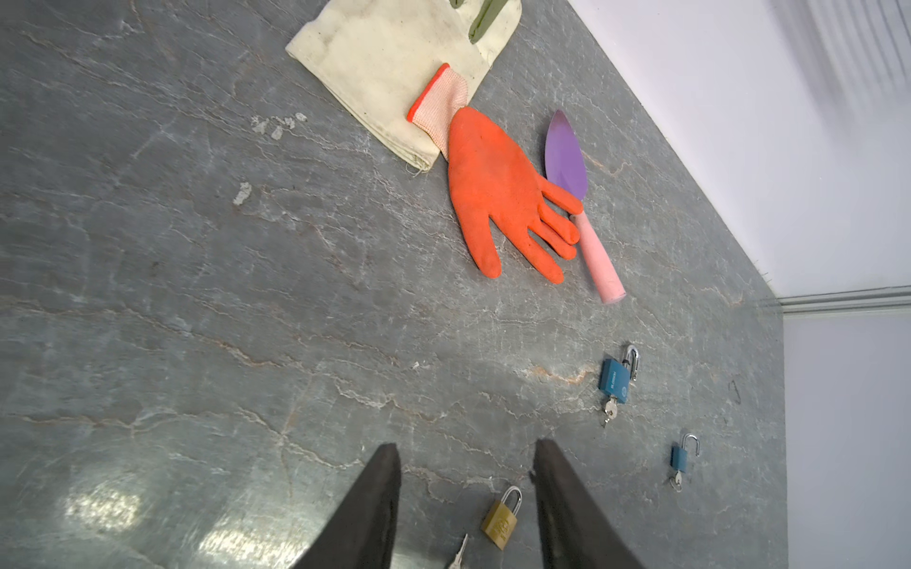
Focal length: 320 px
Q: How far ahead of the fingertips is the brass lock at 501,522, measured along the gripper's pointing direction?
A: 8.6 cm
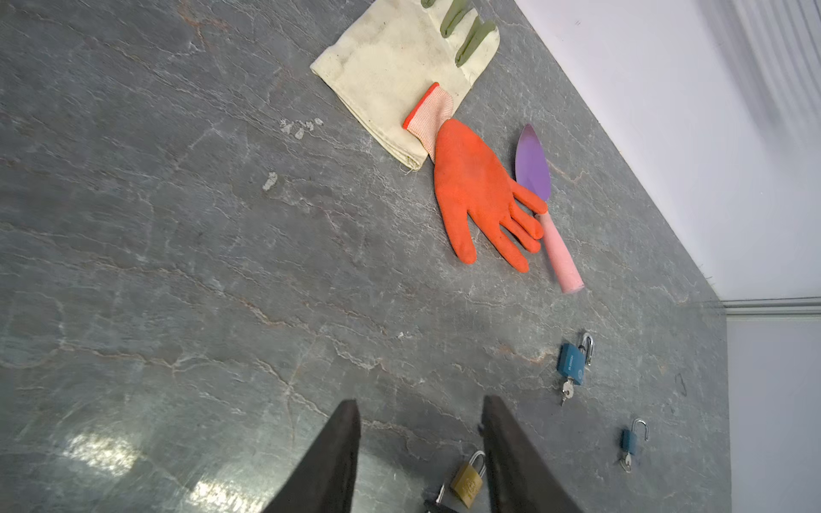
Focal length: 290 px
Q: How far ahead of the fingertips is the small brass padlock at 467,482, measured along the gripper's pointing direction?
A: 8.2 cm
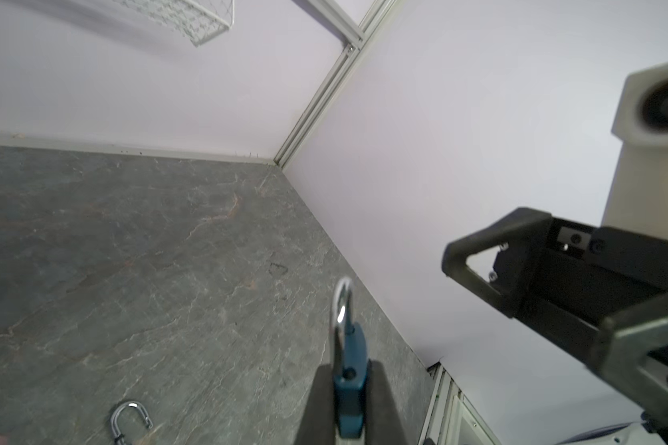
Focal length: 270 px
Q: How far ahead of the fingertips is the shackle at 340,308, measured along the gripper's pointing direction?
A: 0.8 cm
